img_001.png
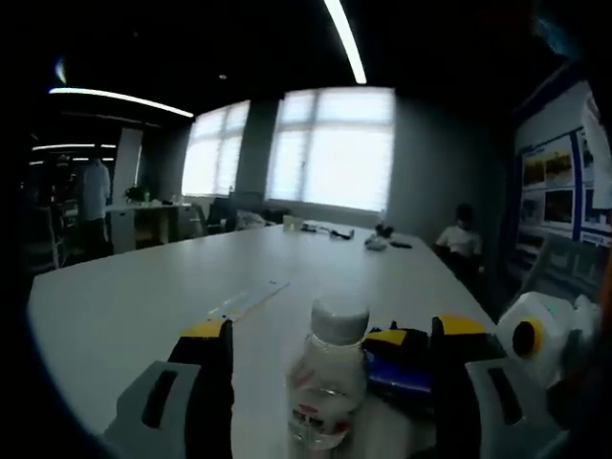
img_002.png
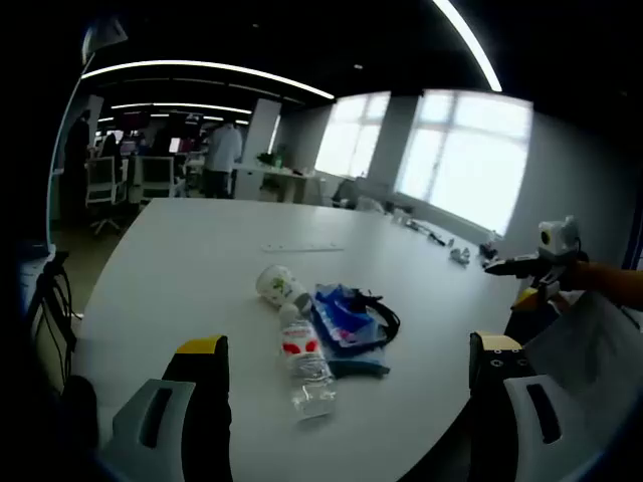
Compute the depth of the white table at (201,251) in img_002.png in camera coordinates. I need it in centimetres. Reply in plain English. Its depth is about 46 centimeters.
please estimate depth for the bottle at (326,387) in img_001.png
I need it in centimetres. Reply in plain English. I'd estimate 9 centimeters.
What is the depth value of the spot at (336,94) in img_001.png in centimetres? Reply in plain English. Around 240 centimeters.
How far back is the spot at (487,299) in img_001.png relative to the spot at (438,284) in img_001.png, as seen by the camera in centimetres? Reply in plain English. My estimate is 114 centimeters.
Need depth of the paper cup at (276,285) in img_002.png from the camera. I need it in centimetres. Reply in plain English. Around 35 centimeters.
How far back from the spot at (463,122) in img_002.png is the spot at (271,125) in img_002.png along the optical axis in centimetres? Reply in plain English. Close to 267 centimeters.
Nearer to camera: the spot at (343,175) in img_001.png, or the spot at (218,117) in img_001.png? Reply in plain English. It's the spot at (343,175) in img_001.png.
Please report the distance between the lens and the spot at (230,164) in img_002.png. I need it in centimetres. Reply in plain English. 230 centimeters or so.
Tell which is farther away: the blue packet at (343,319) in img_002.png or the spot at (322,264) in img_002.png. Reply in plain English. I'd go with the spot at (322,264) in img_002.png.
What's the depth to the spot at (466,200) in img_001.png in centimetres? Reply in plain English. 204 centimeters from the camera.
